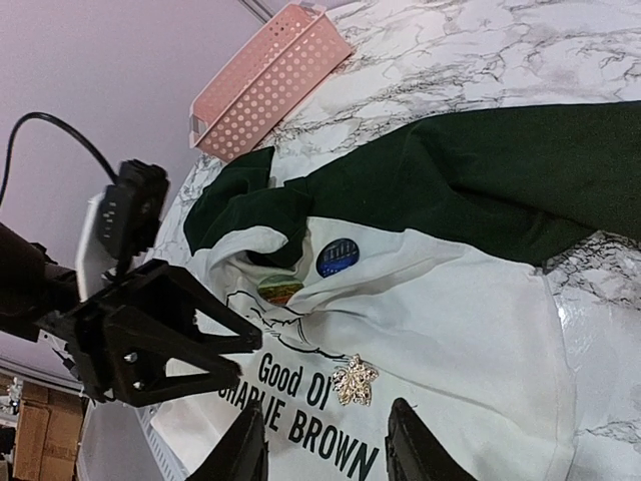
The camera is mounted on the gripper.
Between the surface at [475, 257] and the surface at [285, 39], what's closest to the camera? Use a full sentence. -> For the surface at [475, 257] versus the surface at [285, 39], closer to the camera is the surface at [475, 257].
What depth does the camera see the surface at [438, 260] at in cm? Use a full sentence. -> In camera coordinates, the surface at [438, 260] has a depth of 24.2 centimetres.
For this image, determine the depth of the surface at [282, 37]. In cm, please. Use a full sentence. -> The camera is separated from the surface at [282, 37] by 58.8 centimetres.
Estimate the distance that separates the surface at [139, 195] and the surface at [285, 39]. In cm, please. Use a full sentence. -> Measured in 3D, the distance from the surface at [139, 195] to the surface at [285, 39] is 56.7 centimetres.
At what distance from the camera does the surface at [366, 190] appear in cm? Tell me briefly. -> The camera depth at the surface at [366, 190] is 32.8 centimetres.
